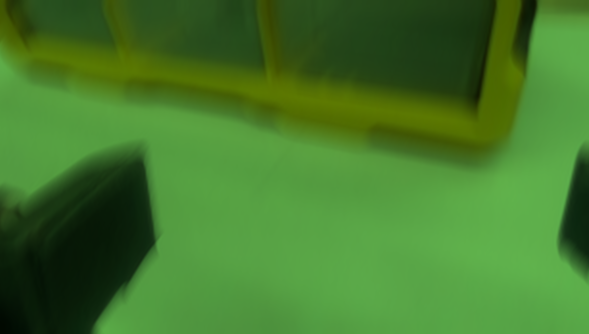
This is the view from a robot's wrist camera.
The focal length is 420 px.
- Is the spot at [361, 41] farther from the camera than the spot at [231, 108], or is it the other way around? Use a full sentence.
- Looking at the spot at [361, 41] and the spot at [231, 108], the one further back is the spot at [231, 108].
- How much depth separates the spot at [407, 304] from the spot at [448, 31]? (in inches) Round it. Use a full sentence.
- Relative to the spot at [407, 304], the spot at [448, 31] is further back by 1 inch.
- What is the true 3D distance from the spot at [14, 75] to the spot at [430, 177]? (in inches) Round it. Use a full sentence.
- The distance separating the spot at [14, 75] and the spot at [430, 177] is roughly 14 inches.
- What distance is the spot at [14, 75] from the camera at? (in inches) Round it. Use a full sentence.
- From the viewpoint of this photo, the spot at [14, 75] is 14 inches away.
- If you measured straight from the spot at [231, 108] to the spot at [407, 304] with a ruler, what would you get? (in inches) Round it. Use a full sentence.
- In the real scene, the spot at [231, 108] and the spot at [407, 304] are separated by 7 inches, point to point.
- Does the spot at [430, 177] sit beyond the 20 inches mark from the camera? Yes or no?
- no
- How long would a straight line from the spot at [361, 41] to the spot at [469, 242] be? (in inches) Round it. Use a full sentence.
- Measured in 3D, the distance from the spot at [361, 41] to the spot at [469, 242] is 4 inches.
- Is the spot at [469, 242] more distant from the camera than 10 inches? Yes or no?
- no
